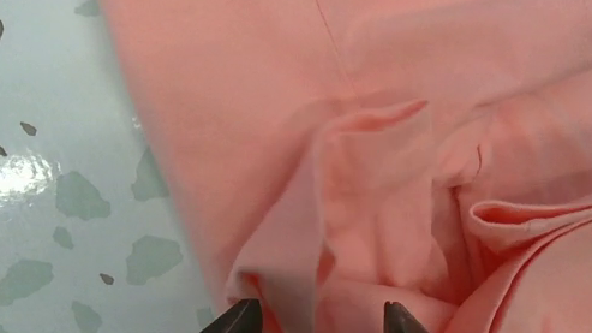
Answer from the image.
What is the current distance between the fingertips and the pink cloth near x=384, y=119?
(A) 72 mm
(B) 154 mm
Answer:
A
